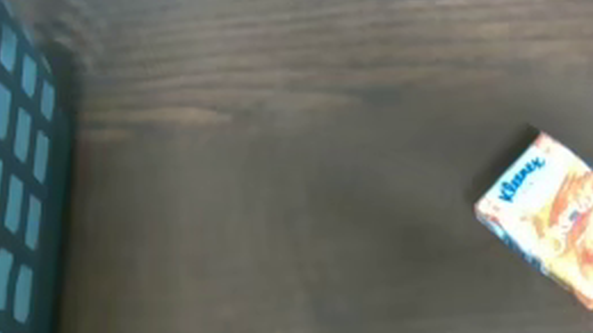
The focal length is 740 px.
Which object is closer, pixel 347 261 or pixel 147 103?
pixel 347 261

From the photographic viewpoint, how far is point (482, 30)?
0.436 meters

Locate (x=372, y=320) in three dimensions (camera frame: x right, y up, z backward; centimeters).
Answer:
(4.0, -7.9, -37.7)

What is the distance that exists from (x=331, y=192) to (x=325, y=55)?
3.57 inches

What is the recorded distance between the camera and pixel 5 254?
35.3cm

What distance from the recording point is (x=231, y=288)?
40.1cm

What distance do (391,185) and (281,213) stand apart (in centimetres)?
6.2

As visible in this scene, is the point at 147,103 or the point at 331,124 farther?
the point at 147,103

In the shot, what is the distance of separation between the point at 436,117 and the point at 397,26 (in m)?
0.068

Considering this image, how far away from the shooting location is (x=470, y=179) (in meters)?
0.397

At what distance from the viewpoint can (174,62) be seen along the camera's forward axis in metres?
0.473

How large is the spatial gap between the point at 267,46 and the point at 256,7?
3.2 cm

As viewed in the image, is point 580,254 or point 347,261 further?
point 347,261

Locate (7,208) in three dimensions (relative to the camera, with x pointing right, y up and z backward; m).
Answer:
(-0.133, -0.020, -0.358)

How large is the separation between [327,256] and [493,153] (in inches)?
4.22

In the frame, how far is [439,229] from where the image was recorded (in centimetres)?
39.0

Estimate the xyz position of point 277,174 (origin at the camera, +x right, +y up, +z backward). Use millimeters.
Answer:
(-10, -5, -424)

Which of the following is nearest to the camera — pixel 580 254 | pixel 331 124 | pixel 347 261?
pixel 580 254

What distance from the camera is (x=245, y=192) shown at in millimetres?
423

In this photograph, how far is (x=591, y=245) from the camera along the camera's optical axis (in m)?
0.342

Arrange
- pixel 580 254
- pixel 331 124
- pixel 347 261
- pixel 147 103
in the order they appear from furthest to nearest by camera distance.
1. pixel 147 103
2. pixel 331 124
3. pixel 347 261
4. pixel 580 254

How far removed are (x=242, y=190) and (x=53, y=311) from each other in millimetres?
122

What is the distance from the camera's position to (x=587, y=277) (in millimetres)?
338
